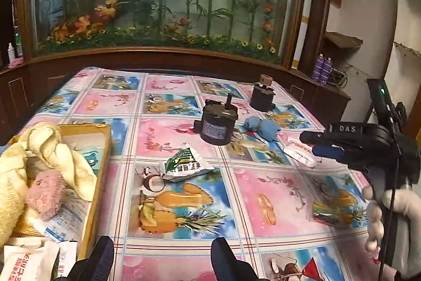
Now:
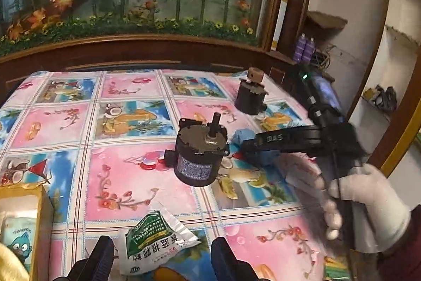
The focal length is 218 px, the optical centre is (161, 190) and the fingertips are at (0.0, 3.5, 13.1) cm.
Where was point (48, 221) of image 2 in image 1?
[108, 153]
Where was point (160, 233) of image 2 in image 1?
[189, 159]
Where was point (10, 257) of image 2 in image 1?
[82, 161]
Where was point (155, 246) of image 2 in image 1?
[185, 167]
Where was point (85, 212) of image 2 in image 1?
[136, 150]
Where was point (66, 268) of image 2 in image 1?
[120, 180]
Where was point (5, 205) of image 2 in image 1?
[76, 139]
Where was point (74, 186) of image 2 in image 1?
[128, 137]
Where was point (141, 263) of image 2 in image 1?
[175, 174]
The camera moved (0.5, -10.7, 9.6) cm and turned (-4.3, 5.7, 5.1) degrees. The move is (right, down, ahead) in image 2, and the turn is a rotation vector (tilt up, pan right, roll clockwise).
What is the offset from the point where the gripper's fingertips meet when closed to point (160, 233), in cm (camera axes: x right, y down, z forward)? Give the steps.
Match in image 1: (189, 159)
Lens distortion: small
Corrected for the turn = (189, 159) rotated by (4.3, -5.7, -5.1) degrees = (164, 141)
Shift in y = 141 − 233 = -92 px
Pixels from centre = 141 − 190 = -49 px
Depth = (focal length × move down − pixels from centre × move ahead) / shift = (218 × (-10.7) − (-49) × 9.6) / (-92) = (-2332.6 − (-470.4)) / (-92) = -1862.2 / (-92) = 20.2 cm
Right of the camera = (x − centre x) × depth / focal length = (160 − 161) × 20.2 / 218 = -0.1 cm
Down from the camera = (y − centre y) × depth / focal length = (233 − 190) × 20.2 / 218 = 4.0 cm
Offset = (right, down, depth) − fingertips = (-0.1, 4.0, 20.2) − (0.0, 3.5, 13.1) = (-0.1, 0.5, 7.1) cm
Is that point where the fingertips would close? no
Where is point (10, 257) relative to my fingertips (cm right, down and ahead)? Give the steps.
Match in image 1: (82, 161)
Lens distortion: too large to triangulate
Depth by eye ≈ 15.4 cm
Right of the camera ≈ -13.6 cm
Down from the camera ≈ 6.1 cm
Offset = (right, down, depth) − fingertips = (-13.6, 6.1, 15.4) − (0.0, 3.5, 13.1) = (-13.6, 2.6, 2.3) cm
Is that point where the fingertips would close? no
